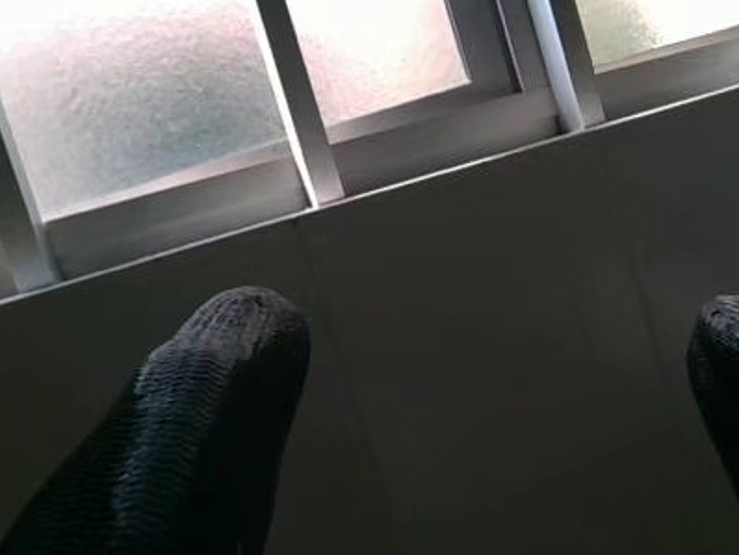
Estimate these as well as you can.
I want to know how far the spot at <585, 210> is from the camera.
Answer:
The distance from the camera to the spot at <585, 210> is 443 millimeters.
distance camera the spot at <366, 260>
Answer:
The spot at <366, 260> sits 410 millimeters from the camera.
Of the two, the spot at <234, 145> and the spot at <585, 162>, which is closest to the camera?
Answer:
Between the spot at <234, 145> and the spot at <585, 162>, the one closer to the camera is the spot at <585, 162>.
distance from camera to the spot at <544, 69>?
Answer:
The camera's distance to the spot at <544, 69> comes out to 534 millimeters.
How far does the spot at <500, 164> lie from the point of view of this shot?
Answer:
The camera sees the spot at <500, 164> at a depth of 426 millimeters.
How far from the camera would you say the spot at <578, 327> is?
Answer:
The image puts the spot at <578, 327> at a depth of 447 millimeters.
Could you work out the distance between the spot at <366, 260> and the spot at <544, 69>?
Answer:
The estimated distance from the spot at <544, 69> to the spot at <366, 260> is 228 millimeters.
